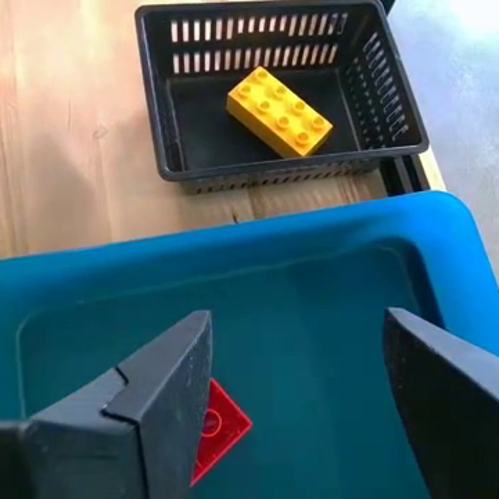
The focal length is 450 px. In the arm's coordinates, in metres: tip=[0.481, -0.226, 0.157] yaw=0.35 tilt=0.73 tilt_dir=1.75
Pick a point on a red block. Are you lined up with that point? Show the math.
Red block: pixel (221, 419)
Spot straight below the gripper: (233, 380)
Error right in the image ≈ -0.008 m
Error up in the image ≈ -0.021 m
Image right, in the arm's axes = (cos(yaw), sin(yaw)) = (cos(0.35), sin(0.35)) = (0.939, 0.343)
Image up, in the arm's axes = (-sin(yaw), cos(yaw)) = (-0.343, 0.939)
Move = error right * image right + error up * image up = -0.008 * (0.939, 0.343) + (-0.021) * (-0.343, 0.939) = (0.000, -0.022) m
Target = tip + move = (0.481, -0.226) + (0.000, -0.022) = (0.481, -0.248) m
Length of the move = sqrt(0.000^2 + (-0.022)^2) = 0.022 m
Lined up (within 0.02 m)? 0.022 >= 0.02, so no
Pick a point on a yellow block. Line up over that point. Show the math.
Yellow block: pixel (280, 112)
Spot straight below the gripper: (233, 380)
Error right in the image ≈ 0.024 m
Error up in the image ≈ 0.170 m
Image right, in the arm's axes = (cos(yaw), sin(yaw)) = (cos(0.35), sin(0.35)) = (0.939, 0.343)
Image up, in the arm's axes = (-sin(yaw), cos(yaw)) = (-0.343, 0.939)
Move = error right * image right + error up * image up = 0.024 * (0.939, 0.343) + 0.170 * (-0.343, 0.939) = (-0.036, 0.168) m
Target = tip + move = (0.481, -0.226) + (-0.036, 0.168) = (0.445, -0.058) m
Length of the move = sqrt((-0.036)^2 + 0.168^2) = 0.172 m
Lined up already (within 0.02 m)? 0.172 >= 0.02, so no
